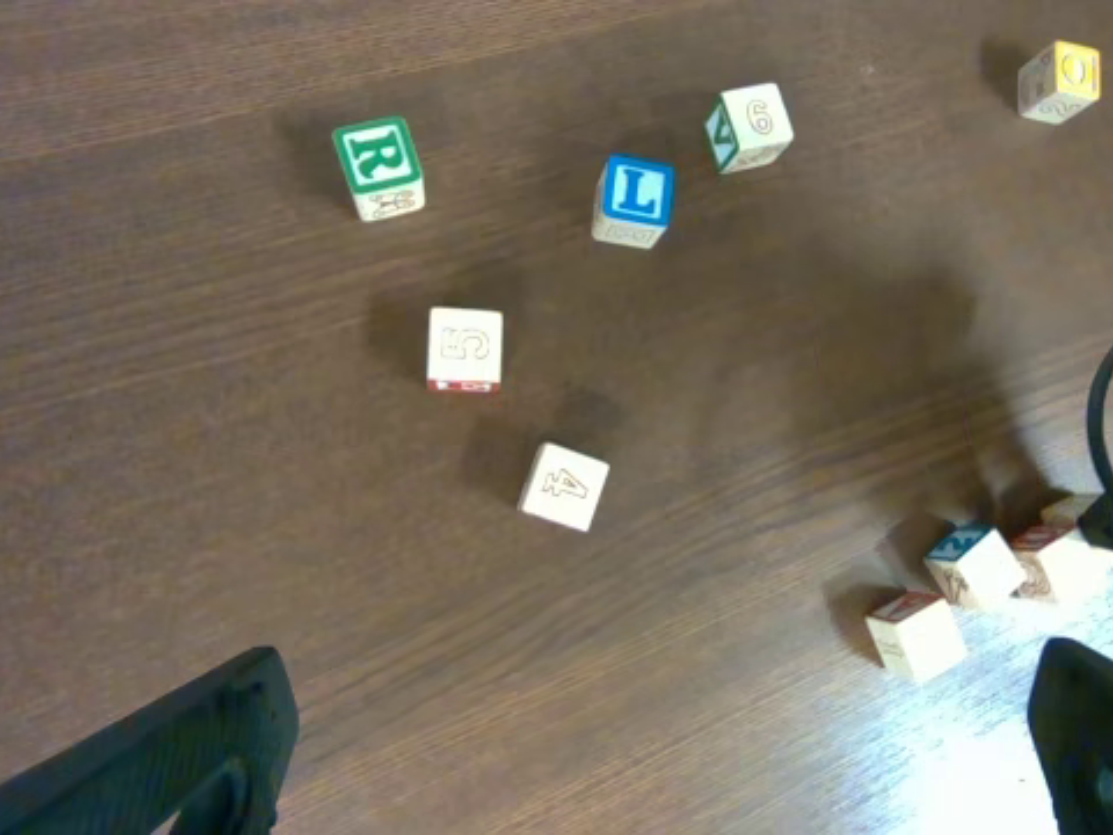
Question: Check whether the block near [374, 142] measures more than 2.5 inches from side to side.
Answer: no

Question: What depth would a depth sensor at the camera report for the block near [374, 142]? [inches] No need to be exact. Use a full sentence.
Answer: From the viewpoint of this photo, the block near [374, 142] is 12 inches away.

